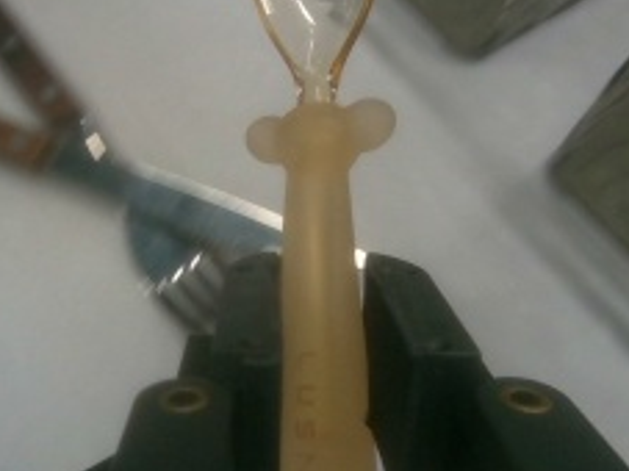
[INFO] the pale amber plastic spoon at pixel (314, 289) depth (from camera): 9 cm
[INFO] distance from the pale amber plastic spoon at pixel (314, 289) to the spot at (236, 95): 15 cm
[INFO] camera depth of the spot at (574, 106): 23 cm
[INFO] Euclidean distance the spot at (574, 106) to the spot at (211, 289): 15 cm
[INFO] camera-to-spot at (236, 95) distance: 22 cm
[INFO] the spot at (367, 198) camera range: 20 cm
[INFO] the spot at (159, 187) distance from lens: 19 cm
